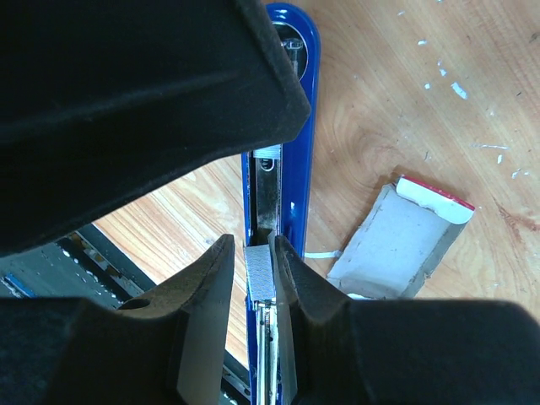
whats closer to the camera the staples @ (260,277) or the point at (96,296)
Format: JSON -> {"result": "staples @ (260,277)"}
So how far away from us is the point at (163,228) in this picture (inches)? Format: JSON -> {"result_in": 8.1}
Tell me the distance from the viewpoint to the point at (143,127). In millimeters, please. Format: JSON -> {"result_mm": 61}
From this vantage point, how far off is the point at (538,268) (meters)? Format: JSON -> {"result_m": 0.170}
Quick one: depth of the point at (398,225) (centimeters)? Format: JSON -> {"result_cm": 17.2}
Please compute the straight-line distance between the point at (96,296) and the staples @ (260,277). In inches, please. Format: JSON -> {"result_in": 6.2}
